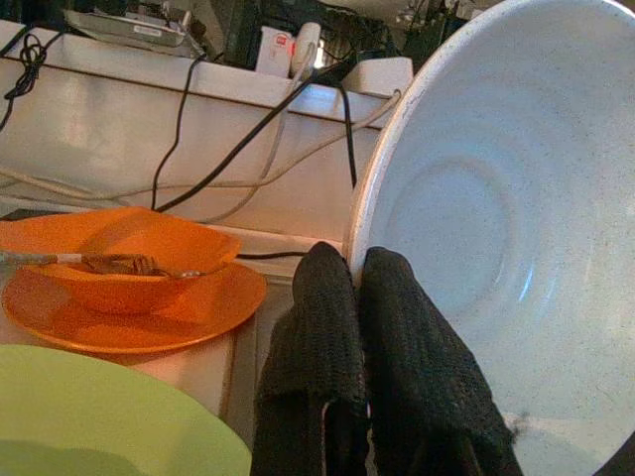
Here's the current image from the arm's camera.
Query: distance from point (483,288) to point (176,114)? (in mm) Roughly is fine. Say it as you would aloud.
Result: Four hundred forty-five millimetres.
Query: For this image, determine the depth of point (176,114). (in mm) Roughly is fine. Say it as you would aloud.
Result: Four hundred ninety-five millimetres.
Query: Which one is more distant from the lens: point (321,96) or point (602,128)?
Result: Point (321,96).
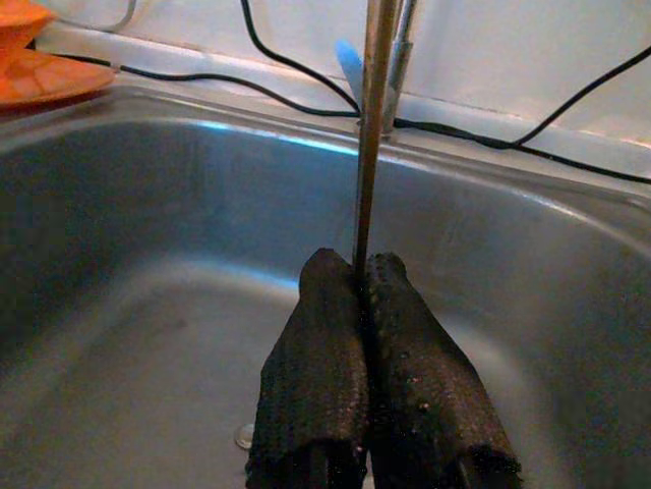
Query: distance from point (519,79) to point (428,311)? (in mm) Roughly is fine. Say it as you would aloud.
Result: Four hundred twenty-three millimetres.
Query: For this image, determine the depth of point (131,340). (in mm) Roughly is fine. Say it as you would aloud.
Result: Three hundred sixty-five millimetres.
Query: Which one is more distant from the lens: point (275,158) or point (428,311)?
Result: Point (275,158).
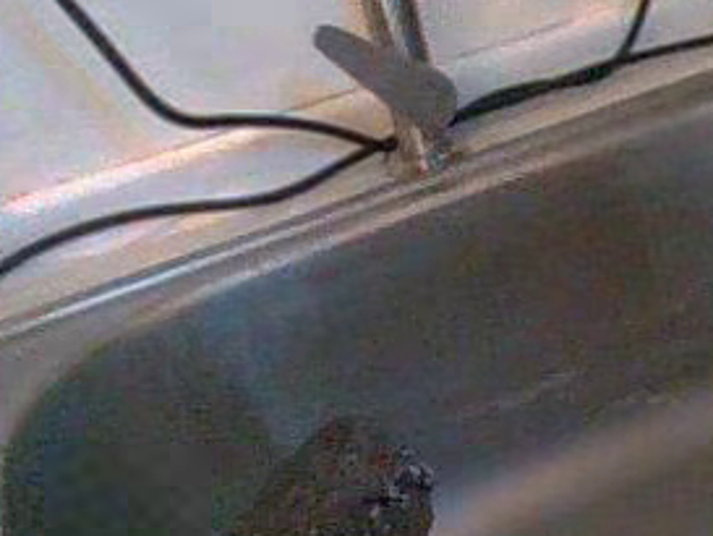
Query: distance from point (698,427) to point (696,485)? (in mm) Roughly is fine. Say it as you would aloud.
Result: Forty-one millimetres.
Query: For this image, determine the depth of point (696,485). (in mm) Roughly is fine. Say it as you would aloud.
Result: Five hundred thirty-three millimetres.
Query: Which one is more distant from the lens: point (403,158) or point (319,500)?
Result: Point (403,158).
